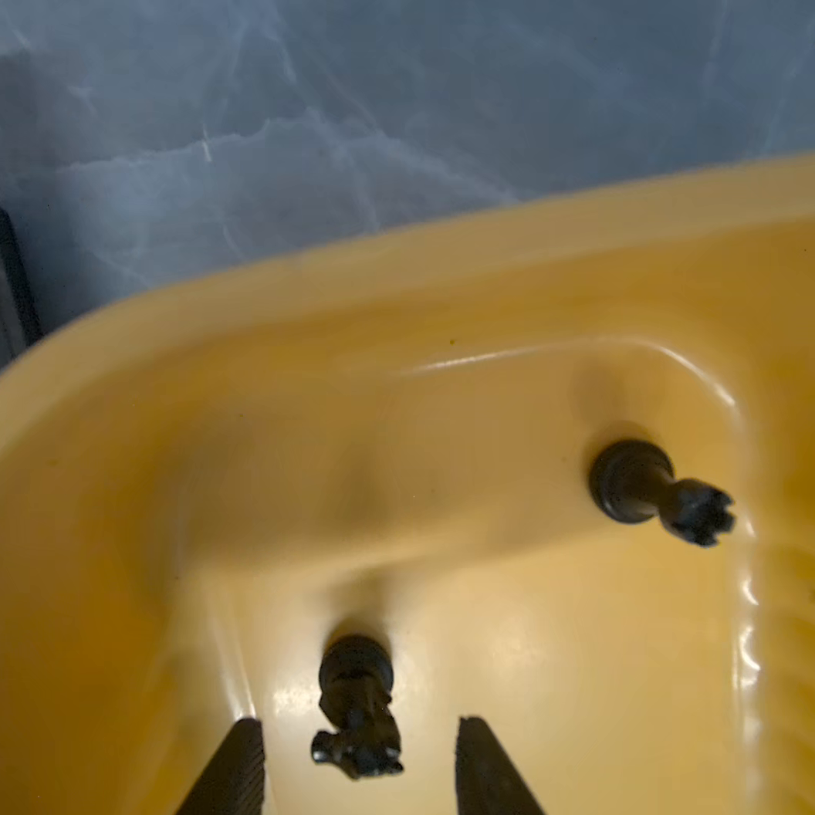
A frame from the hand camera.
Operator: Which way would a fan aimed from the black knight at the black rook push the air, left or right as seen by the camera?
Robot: right
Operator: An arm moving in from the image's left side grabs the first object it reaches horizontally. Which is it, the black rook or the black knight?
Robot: the black knight
